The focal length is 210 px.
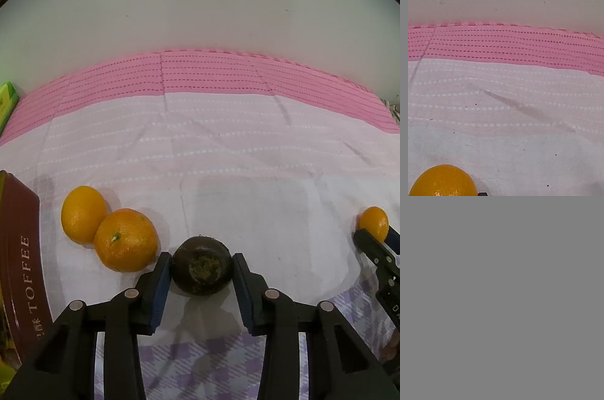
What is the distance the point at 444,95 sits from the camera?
190 millimetres

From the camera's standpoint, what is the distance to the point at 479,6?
35.3 cm

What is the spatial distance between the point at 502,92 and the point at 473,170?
0.092 metres

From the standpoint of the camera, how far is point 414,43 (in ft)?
0.953

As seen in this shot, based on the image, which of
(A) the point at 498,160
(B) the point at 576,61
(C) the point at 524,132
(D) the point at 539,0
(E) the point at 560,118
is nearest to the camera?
(A) the point at 498,160

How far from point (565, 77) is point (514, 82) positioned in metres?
0.072

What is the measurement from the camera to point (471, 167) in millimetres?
132

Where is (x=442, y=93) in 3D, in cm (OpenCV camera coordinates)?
(-6.0, -0.5, 19.2)

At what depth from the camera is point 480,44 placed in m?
0.295

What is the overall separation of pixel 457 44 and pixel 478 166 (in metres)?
0.203

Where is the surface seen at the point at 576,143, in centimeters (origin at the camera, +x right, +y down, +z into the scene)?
(6.1, 3.4, 16.6)

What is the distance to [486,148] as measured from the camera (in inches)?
5.77

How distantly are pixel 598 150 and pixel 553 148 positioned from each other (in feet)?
0.147

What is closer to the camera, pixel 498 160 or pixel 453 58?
pixel 498 160

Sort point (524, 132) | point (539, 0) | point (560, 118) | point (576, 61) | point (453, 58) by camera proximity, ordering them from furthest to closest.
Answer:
1. point (539, 0)
2. point (576, 61)
3. point (453, 58)
4. point (560, 118)
5. point (524, 132)

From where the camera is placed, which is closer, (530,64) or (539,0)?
(530,64)

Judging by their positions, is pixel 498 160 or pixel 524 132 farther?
pixel 524 132

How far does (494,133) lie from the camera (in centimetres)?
16.0

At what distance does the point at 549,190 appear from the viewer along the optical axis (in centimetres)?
12.7

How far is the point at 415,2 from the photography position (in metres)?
0.326

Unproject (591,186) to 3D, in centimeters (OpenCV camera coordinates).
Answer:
(6.7, 5.8, 13.4)
